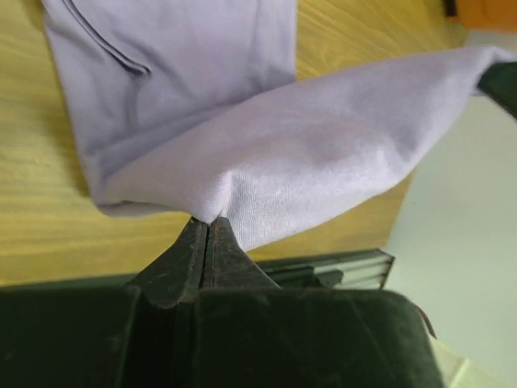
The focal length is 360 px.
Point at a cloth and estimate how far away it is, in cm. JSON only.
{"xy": [160, 79], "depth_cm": 27.5}
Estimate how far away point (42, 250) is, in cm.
26.4
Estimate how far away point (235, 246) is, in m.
0.106
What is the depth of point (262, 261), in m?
0.454
